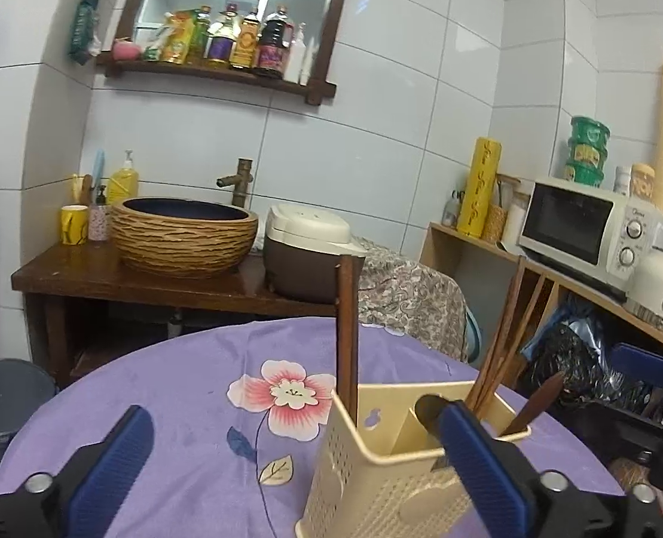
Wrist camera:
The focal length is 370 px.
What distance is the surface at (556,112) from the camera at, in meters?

Looks like 1.05 meters.

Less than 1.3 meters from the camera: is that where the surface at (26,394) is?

Yes

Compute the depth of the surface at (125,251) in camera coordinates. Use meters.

Depth: 0.75 meters.

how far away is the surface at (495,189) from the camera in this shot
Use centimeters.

Maybe 124 centimeters.

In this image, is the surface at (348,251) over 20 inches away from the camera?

Yes

